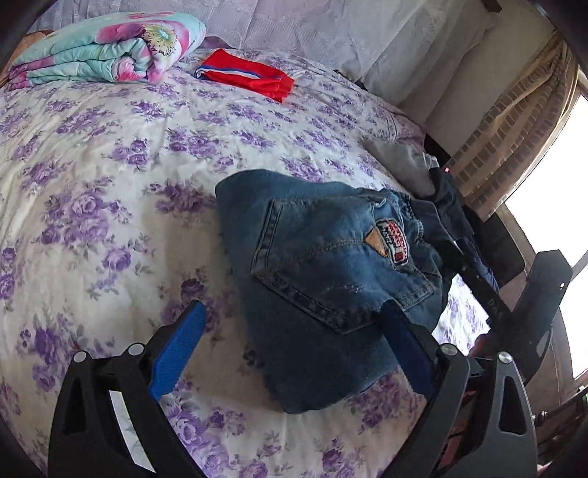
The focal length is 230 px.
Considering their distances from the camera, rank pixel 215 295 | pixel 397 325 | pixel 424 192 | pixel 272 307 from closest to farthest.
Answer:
pixel 397 325 < pixel 272 307 < pixel 215 295 < pixel 424 192

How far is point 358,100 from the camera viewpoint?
0.644m

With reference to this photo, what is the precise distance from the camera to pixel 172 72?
0.313 m

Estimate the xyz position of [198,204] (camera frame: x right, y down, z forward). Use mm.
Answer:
(-80, -32, 181)

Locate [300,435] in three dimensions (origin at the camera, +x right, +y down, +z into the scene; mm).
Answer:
(6, 124, 105)

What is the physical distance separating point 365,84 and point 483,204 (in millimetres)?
659

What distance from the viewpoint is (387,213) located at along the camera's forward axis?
0.181 meters

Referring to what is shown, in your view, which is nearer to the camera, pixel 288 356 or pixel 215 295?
pixel 288 356

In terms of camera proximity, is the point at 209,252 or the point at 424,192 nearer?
the point at 209,252

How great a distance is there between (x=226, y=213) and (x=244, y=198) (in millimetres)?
18

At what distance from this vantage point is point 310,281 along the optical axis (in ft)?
0.405

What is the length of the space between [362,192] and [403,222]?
0.158 ft

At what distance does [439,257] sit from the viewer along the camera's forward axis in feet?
0.614

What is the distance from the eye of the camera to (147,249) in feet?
0.437

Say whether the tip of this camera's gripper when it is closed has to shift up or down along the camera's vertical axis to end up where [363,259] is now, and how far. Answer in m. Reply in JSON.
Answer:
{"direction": "up", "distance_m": 0.024}

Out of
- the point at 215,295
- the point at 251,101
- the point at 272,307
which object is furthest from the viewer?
the point at 251,101

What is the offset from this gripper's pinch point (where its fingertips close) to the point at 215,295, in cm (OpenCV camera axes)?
(-5.2, 0.2, 1.3)

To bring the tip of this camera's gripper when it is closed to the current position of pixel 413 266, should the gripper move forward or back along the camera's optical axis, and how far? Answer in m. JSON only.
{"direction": "forward", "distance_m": 0.032}

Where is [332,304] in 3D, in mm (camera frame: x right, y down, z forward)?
(22, 33, 116)

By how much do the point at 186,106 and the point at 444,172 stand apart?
591 millimetres

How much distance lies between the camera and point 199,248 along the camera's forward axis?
160 mm

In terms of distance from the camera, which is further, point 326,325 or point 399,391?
point 399,391

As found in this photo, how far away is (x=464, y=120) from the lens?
69.6 cm

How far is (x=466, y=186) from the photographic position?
2.147ft

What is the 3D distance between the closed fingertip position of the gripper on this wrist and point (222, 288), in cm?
5.2

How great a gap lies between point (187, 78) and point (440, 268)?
530 mm

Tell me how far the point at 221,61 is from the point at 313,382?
653mm
